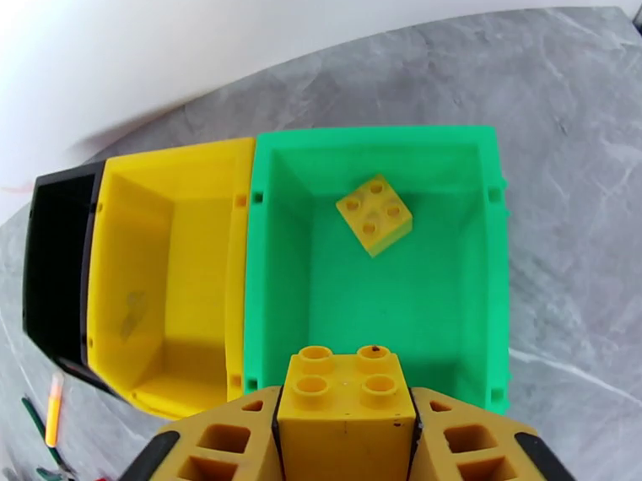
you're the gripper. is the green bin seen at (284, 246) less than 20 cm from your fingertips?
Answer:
yes
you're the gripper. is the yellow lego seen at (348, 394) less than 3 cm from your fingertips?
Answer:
yes
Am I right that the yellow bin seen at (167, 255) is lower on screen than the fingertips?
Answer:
no
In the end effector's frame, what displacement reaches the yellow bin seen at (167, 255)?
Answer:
14.3 cm to the left, 5.3 cm down and 16.0 cm forward
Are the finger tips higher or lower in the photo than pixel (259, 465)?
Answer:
higher
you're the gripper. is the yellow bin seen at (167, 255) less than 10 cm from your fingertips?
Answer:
no
